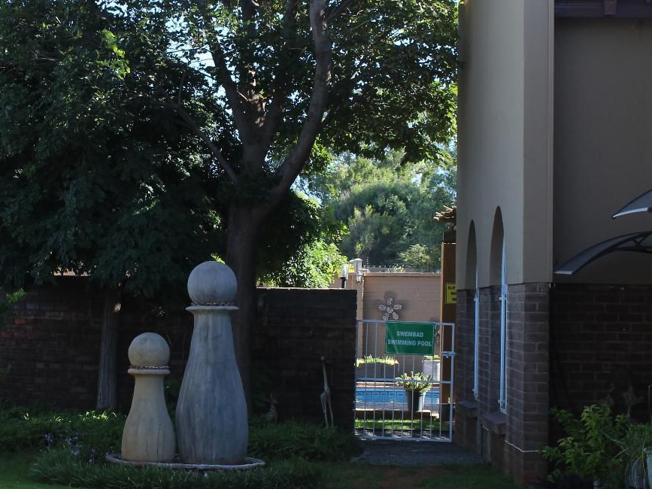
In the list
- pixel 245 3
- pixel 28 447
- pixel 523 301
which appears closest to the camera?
pixel 523 301

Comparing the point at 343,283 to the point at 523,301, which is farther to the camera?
the point at 343,283

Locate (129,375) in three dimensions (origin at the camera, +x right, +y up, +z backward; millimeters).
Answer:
(-3047, -2037, -18446)

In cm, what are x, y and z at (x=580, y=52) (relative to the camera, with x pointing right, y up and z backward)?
(288, 218, -1365)

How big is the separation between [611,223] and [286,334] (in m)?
6.59

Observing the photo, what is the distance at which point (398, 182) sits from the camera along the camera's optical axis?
62.3m

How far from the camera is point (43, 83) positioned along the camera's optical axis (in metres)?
16.8

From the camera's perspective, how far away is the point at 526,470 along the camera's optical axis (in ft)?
40.9

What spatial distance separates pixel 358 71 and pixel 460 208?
269 cm

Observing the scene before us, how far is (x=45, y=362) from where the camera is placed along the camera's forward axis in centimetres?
1883

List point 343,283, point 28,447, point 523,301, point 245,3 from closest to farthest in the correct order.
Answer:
point 523,301, point 28,447, point 245,3, point 343,283

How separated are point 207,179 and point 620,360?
7.85 metres

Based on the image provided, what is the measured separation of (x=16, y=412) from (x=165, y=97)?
5071 millimetres

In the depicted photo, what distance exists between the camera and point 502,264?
597 inches

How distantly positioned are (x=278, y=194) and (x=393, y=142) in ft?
9.79

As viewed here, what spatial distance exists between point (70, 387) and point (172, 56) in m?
5.51

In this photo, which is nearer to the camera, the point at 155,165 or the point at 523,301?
the point at 523,301

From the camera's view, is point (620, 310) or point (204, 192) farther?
point (204, 192)

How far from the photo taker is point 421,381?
71.8 ft

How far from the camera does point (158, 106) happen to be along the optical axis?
17.5 m

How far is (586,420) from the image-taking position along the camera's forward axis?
11893mm

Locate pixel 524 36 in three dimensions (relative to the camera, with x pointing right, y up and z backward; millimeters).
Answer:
(2092, 2194, -12696)

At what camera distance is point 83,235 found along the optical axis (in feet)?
55.6
